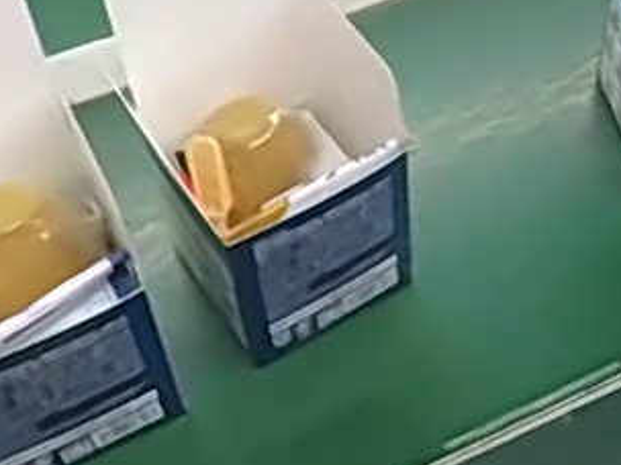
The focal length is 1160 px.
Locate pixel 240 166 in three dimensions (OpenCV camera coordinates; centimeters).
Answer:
(-2.7, -2.6, 46.1)

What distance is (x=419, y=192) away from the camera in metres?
0.542

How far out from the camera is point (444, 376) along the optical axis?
52.7cm

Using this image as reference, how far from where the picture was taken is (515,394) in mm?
526

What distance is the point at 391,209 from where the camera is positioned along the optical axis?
47.3 cm

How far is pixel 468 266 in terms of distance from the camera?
0.535 metres

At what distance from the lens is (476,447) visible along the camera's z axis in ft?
1.543

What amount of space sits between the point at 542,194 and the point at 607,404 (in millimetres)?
112

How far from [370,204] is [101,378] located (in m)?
0.120

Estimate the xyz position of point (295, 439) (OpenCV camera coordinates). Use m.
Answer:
(-0.005, 0.089, 0.516)

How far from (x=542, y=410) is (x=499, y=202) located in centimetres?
10.5

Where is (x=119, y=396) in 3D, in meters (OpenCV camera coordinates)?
(-0.072, 0.062, 0.467)

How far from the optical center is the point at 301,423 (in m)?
0.518

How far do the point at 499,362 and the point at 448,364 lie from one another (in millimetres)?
23

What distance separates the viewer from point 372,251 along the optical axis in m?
0.484

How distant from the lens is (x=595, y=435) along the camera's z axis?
0.464 m

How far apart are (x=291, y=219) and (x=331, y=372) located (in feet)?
0.360

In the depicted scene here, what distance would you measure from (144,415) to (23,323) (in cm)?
8.3

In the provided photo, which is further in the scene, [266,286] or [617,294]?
[617,294]

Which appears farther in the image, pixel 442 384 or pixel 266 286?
pixel 442 384
